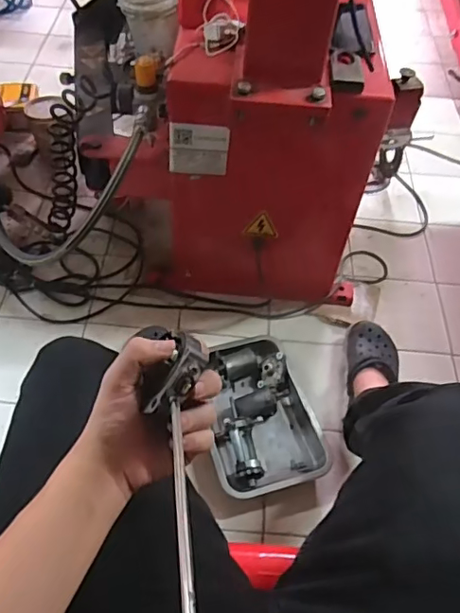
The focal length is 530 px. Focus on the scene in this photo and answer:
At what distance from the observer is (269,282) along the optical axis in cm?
123.9

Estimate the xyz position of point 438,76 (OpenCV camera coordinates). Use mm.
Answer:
(774, -856, 1984)

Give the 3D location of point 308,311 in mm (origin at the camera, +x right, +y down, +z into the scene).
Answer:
(182, 12, 1241)

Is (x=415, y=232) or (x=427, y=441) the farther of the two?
(x=415, y=232)

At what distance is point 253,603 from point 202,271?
0.870 metres

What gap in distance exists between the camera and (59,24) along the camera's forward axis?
2.051 m

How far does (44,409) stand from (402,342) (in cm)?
90.3

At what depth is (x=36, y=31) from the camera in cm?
214.3

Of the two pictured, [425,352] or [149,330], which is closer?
[149,330]

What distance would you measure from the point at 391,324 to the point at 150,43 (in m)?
0.804

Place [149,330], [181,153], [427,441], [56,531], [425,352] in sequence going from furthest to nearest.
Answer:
[425,352], [149,330], [181,153], [427,441], [56,531]

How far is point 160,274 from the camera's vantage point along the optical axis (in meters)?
1.239

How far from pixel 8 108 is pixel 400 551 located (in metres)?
1.553

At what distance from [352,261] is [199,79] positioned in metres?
0.676

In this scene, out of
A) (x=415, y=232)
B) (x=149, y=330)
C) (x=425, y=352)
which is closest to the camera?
(x=149, y=330)

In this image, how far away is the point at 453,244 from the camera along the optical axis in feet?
4.696

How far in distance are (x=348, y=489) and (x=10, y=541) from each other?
33.6 cm

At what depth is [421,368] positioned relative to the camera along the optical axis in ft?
3.799

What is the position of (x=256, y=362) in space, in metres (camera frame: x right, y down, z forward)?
(0.054, 0.118, 1.111)

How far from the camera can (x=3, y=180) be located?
1.451 meters

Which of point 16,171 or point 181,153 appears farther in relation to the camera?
point 16,171

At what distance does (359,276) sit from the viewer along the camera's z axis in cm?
132.4

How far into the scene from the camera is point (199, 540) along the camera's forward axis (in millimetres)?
466
